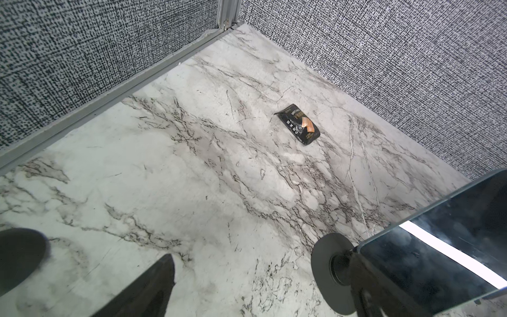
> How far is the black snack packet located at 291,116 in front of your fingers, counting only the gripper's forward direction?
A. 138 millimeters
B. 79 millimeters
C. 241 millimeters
C
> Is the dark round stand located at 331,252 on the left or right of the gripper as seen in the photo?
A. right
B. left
A
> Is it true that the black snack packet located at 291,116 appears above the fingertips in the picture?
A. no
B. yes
B
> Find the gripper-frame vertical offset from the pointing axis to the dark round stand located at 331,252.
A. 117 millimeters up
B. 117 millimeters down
B
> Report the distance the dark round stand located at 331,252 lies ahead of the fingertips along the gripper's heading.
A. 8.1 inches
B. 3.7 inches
B
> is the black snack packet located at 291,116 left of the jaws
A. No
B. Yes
A
